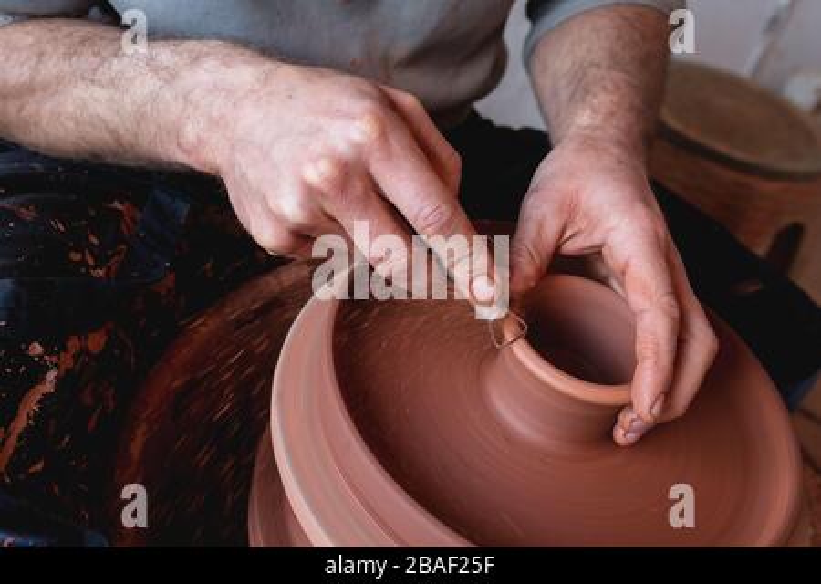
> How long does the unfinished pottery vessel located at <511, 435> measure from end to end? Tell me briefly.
Somewhere around 0.300 m.
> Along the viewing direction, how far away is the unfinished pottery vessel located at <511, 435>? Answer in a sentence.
It's roughly 0.695 m from the lens.
